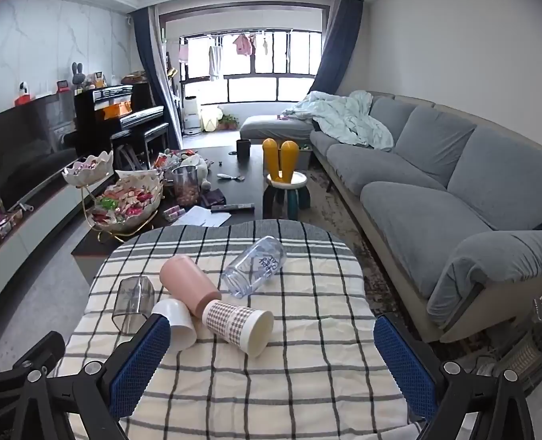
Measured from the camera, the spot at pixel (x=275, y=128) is 2.421 metres away.
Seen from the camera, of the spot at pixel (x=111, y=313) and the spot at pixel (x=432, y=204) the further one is the spot at pixel (x=432, y=204).
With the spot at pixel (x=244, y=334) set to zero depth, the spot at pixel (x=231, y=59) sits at 3.544 metres.
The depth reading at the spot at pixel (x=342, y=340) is 0.339 metres.
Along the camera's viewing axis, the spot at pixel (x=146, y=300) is 0.355 metres out.
